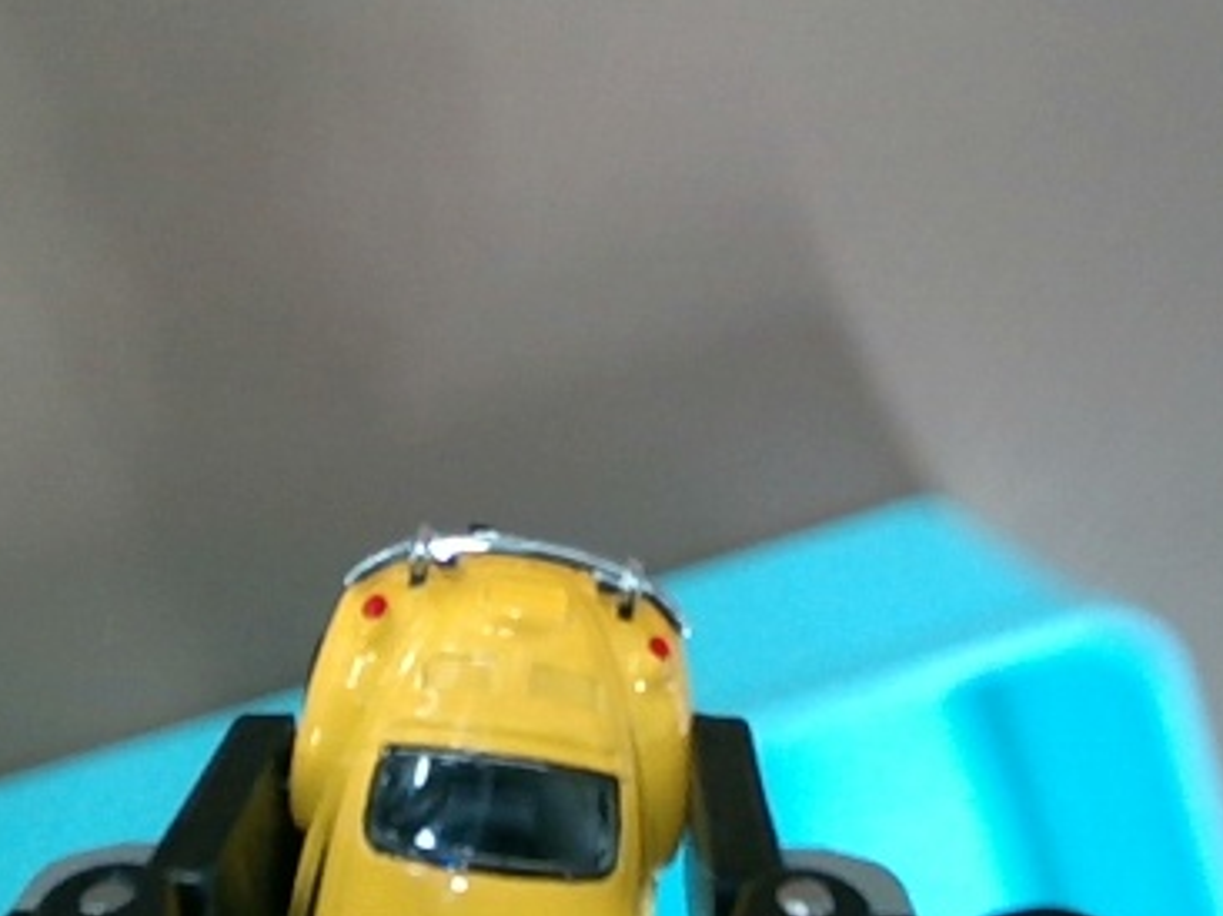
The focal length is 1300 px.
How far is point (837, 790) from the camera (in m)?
0.310
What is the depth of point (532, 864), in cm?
13.4
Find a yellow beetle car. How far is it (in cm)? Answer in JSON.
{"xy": [496, 717], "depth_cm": 13.9}
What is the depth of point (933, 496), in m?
0.300
